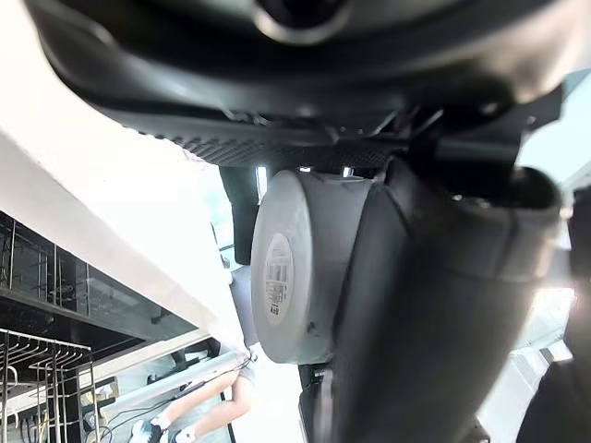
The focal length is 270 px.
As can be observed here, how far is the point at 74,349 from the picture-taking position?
1.625 feet

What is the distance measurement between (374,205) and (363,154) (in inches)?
0.66

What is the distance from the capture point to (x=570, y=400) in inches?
2.82

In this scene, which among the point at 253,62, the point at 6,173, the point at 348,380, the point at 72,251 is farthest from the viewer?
the point at 72,251

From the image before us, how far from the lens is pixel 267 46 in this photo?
4.2 cm

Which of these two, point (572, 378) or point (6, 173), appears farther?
point (6, 173)

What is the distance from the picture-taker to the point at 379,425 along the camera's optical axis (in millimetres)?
63

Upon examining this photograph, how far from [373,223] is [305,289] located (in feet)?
0.09

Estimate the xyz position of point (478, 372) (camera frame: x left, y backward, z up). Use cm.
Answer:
(-3.3, -5.4, -2.6)

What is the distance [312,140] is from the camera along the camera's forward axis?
6.1 centimetres

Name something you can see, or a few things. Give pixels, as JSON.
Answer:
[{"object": "wire rack", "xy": [29, 387]}]

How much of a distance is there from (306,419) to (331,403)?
0.91 inches

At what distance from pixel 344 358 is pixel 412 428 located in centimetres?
2.0

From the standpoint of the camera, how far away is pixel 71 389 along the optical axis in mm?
545

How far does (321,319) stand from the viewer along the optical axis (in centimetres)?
7.9

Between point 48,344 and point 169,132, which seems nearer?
point 169,132

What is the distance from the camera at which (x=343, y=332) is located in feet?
0.24

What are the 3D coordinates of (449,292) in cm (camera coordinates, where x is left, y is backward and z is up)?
(-2.6, -5.0, -1.0)
